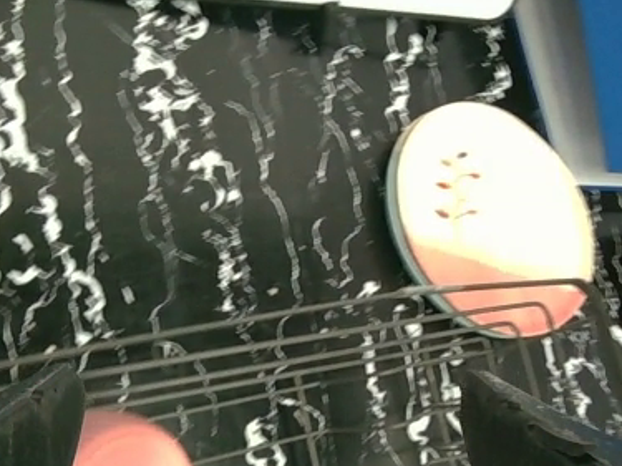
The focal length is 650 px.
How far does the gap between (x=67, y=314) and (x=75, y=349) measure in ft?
0.076

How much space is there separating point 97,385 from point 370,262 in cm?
22.7

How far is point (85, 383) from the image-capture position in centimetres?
36.9

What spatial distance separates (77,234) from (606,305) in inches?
19.21

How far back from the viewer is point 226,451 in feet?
1.297

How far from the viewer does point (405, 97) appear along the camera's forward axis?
58.2cm

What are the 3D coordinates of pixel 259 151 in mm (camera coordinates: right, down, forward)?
(-39, -59, 487)

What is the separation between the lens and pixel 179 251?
428 millimetres

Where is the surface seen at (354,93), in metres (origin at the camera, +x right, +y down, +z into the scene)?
(0.035, -0.115, 0.554)

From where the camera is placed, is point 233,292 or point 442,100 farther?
point 442,100

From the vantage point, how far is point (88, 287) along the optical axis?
39.0 centimetres

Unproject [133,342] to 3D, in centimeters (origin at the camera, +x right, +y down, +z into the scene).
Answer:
(-10.9, 6.7, 39.0)

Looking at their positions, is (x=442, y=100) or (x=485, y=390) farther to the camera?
(x=442, y=100)

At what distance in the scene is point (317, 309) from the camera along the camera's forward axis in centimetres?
46.4

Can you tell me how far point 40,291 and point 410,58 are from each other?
38.7 centimetres

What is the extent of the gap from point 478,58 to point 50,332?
0.478 meters

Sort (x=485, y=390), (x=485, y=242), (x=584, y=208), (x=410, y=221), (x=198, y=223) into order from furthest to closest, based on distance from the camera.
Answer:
(x=584, y=208) → (x=485, y=242) → (x=410, y=221) → (x=198, y=223) → (x=485, y=390)

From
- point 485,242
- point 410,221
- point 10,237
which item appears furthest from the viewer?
point 485,242

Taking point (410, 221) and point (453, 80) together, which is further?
point (453, 80)

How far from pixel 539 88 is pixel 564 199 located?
0.138m

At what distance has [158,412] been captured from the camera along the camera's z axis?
0.384 meters

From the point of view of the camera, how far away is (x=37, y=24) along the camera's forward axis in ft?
1.426

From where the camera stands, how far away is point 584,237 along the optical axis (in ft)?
1.944
